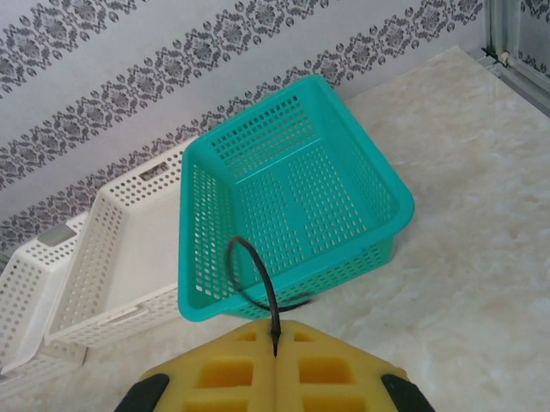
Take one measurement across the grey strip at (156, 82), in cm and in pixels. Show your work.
Actual size ≈ 6.6 cm
Edges: (144, 60), (164, 95)
Apparent size = √((164 - 144)² + (95 - 60)²) = 40 px
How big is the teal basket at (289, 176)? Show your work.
Actual size ≈ 26.2 cm
Edges: (179, 261), (379, 151)
Apparent size = √((379 - 179)² + (261 - 151)²) = 228 px
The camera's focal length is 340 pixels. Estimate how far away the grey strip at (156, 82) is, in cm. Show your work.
Distance = focal length · actual size / apparent size = 340 · 6.6 / 40 = 56.1 cm
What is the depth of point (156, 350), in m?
0.472
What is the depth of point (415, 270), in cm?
37.7
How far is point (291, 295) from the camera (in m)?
0.381
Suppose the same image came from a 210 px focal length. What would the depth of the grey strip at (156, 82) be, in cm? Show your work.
Distance = focal length · actual size / apparent size = 210 · 6.6 / 40 = 34.6 cm
